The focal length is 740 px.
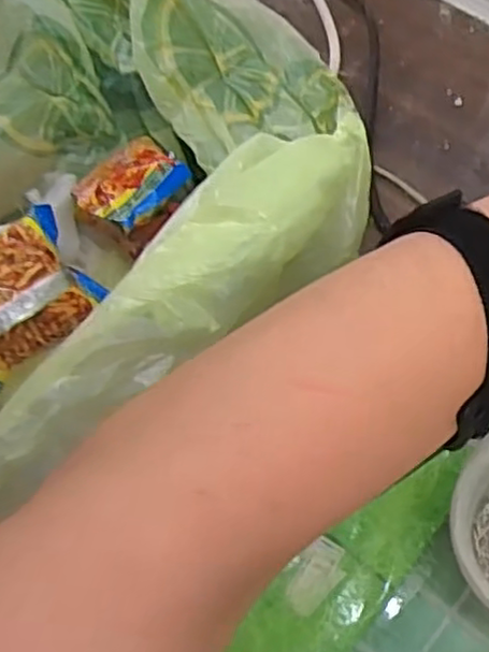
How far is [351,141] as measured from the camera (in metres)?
0.356

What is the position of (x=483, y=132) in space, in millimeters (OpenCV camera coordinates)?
(157, -125, 475)

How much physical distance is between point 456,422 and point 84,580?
0.450 ft

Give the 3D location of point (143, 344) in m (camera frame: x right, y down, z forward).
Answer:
(-0.040, 0.009, 0.320)

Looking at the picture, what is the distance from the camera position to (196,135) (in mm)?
386

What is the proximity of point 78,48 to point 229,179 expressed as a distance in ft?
0.364

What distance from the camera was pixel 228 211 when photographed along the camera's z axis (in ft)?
1.104

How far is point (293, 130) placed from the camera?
0.370 meters

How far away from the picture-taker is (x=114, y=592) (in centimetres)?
16.8

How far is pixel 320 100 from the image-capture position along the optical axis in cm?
37.2

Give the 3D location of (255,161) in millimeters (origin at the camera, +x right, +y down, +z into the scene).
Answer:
(8, -73, 348)

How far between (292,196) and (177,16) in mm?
114

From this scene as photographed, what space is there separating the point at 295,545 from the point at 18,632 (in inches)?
3.01

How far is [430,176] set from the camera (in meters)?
0.466

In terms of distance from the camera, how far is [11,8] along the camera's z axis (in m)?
0.395

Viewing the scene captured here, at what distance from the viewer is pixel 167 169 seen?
14.05 inches
